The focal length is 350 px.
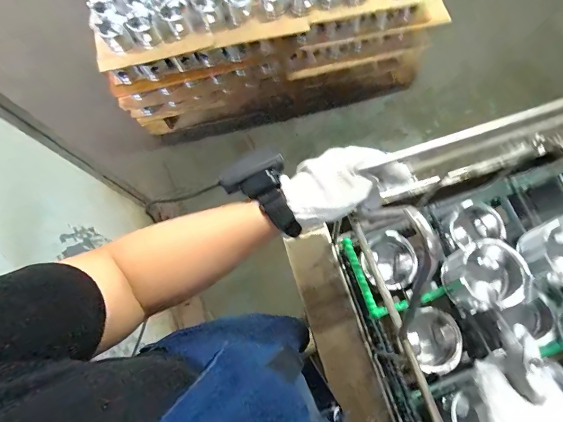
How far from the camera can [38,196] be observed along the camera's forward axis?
3.164 feet

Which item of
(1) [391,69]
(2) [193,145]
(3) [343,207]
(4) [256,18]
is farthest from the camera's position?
(2) [193,145]

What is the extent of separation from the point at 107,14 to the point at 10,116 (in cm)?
54.3

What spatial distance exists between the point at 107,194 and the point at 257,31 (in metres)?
0.73

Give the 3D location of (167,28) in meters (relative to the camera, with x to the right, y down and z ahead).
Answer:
(-0.363, -0.590, 1.164)

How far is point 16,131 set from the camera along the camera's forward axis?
2.718 ft

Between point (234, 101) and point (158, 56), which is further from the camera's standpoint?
point (234, 101)

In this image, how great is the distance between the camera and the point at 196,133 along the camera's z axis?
1.62m

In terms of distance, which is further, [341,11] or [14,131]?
[341,11]

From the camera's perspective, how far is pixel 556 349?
48.6 centimetres

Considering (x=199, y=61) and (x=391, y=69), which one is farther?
(x=391, y=69)

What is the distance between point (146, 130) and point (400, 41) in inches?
43.58

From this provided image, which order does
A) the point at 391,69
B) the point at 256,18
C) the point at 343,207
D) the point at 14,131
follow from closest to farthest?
the point at 343,207 < the point at 14,131 < the point at 256,18 < the point at 391,69

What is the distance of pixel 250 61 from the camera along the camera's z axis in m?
1.32

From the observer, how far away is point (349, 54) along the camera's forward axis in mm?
1344

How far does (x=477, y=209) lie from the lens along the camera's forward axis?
596 mm

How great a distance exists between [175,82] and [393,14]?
83.7 centimetres

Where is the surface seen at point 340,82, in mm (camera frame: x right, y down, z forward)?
(258, -552, 1466)

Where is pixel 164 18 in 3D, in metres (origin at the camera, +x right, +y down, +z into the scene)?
(-0.371, -0.621, 1.159)

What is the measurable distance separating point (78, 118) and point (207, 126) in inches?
18.80

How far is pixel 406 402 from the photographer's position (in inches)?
21.95

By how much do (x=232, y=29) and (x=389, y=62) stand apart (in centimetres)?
64.4

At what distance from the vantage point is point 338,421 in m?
0.51
